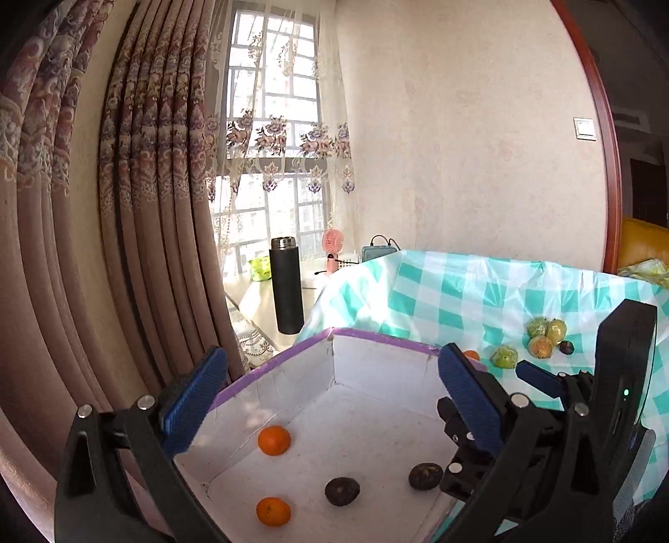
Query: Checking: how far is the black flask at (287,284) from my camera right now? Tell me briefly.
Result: Somewhere near 54.6 cm.
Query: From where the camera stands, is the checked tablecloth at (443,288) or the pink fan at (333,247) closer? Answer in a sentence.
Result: The checked tablecloth is closest.
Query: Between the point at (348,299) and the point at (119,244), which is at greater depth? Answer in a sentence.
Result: The farther one is the point at (119,244).
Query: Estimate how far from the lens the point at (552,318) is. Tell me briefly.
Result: 44.7 cm or so.
